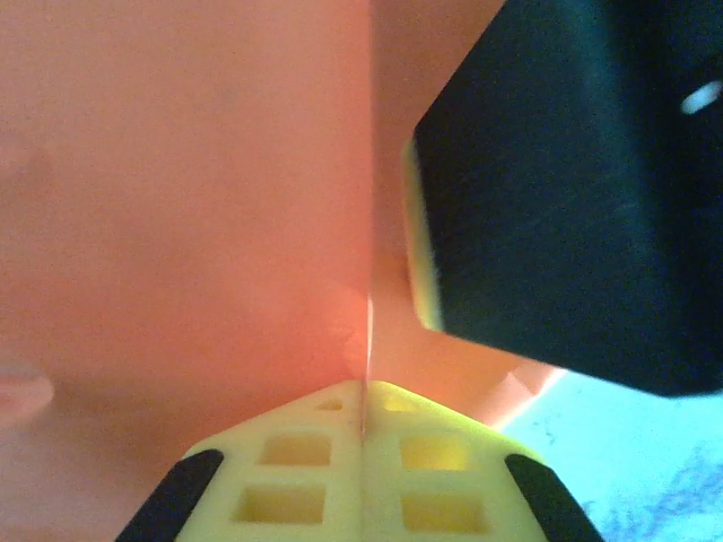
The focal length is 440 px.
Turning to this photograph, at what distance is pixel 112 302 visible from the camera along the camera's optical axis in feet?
0.333

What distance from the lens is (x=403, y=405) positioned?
0.264 ft

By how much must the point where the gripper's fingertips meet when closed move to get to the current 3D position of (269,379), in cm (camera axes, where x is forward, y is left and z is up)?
(0.9, 2.2, 0.3)

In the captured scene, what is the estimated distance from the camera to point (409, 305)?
0.111 meters

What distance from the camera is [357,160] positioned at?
112 millimetres

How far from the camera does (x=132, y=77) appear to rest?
0.105m

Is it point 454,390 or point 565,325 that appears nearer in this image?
point 565,325

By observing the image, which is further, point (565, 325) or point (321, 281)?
point (321, 281)

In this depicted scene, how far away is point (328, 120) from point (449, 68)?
0.116 feet

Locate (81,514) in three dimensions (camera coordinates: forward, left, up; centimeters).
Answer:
(10.1, 6.4, -5.7)

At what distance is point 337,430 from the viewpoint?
0.233 feet

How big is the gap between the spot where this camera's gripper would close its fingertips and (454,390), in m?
0.027

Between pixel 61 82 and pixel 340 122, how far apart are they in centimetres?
6.6

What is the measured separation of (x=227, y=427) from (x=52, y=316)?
47 millimetres

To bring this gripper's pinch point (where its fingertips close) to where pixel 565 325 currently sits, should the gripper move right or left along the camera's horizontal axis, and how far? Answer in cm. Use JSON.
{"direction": "right", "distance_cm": 2.4}

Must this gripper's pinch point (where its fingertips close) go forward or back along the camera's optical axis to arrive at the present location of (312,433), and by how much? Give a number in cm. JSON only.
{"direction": "back", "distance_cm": 2.4}

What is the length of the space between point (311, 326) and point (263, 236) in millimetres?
25

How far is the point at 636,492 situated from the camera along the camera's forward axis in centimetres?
11.5

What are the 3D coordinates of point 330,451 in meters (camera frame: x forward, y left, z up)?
(0.067, 0.004, -0.028)

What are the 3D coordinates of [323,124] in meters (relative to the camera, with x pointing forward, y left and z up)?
(0.111, 0.009, 0.036)

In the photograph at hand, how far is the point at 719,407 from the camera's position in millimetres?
119

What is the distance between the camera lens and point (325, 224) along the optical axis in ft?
0.361

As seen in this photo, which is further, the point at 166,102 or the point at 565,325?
the point at 166,102

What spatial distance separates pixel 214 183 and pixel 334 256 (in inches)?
1.34

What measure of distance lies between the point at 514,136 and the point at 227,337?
76mm
